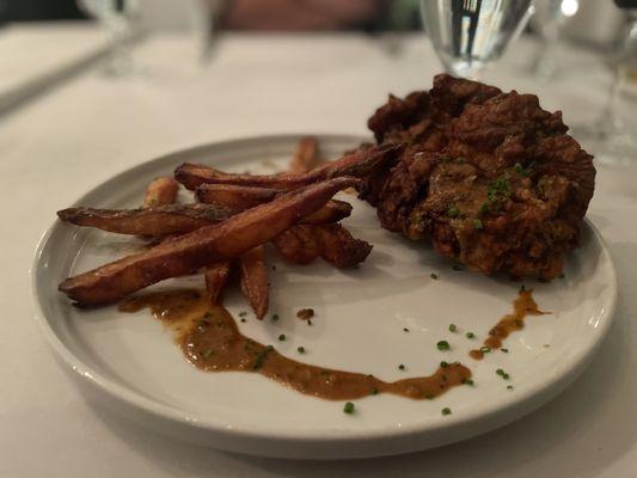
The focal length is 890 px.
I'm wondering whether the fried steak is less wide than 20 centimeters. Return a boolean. True
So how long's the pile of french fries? 17 centimeters
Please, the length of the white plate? 24 centimeters
